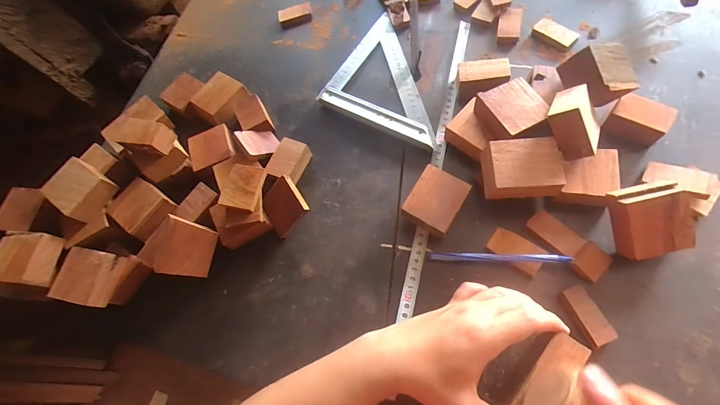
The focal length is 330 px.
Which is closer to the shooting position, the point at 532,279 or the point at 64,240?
the point at 532,279

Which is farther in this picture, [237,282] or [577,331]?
[237,282]

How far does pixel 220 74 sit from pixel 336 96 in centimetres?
18.1

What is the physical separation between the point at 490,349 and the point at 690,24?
1.628 ft

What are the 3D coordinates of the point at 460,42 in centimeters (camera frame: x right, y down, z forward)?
(14.3, -22.8, 47.4)

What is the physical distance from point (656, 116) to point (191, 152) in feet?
1.830

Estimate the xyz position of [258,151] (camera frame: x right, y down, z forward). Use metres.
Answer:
(-0.130, -0.066, 0.430)

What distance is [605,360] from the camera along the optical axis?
30.7 centimetres

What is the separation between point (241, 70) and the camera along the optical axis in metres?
0.524

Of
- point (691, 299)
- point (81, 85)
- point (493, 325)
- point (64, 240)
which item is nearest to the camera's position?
point (493, 325)

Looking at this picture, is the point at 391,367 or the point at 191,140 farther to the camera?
the point at 191,140

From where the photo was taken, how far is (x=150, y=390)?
1200mm

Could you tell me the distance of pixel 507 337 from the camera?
264mm

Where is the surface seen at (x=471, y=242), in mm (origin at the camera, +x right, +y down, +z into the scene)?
(124, 44, 370)

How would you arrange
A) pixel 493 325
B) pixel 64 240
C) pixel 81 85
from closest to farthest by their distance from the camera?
pixel 493 325 < pixel 64 240 < pixel 81 85

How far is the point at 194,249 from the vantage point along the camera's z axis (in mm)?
380

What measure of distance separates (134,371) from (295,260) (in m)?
1.243

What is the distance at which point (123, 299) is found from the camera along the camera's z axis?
0.415 meters

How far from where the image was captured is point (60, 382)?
1218 mm

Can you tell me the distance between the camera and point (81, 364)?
1.250m

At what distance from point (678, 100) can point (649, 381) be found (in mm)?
318

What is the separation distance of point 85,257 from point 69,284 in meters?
0.034

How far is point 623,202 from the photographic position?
31.2 centimetres
